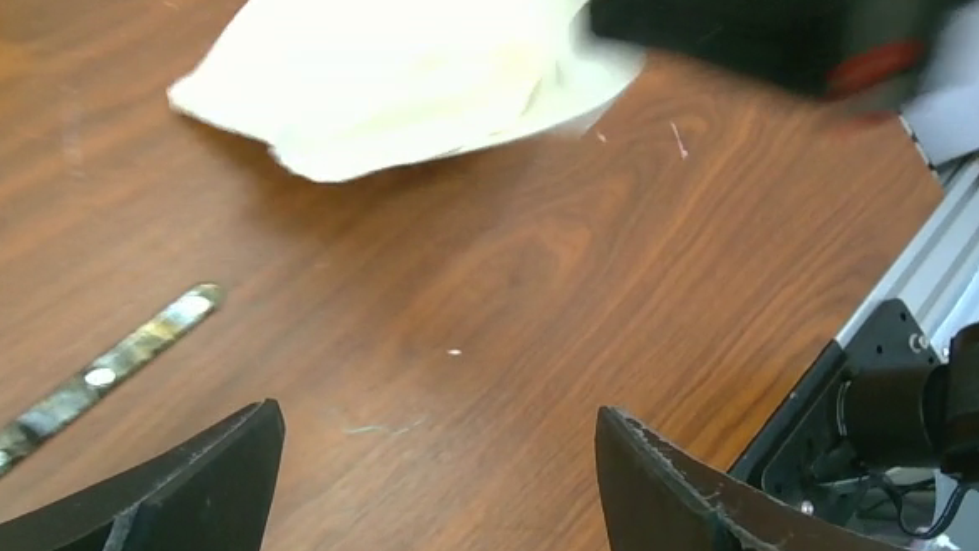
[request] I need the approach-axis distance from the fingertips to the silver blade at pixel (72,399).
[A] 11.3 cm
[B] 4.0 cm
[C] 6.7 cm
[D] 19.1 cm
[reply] [C] 6.7 cm
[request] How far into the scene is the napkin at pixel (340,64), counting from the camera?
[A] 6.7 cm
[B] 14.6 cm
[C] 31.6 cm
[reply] [C] 31.6 cm
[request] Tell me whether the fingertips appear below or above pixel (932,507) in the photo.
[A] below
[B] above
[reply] [B] above
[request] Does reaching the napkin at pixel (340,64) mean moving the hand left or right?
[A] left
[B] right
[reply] [A] left
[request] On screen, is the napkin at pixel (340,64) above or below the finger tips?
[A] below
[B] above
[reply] [B] above
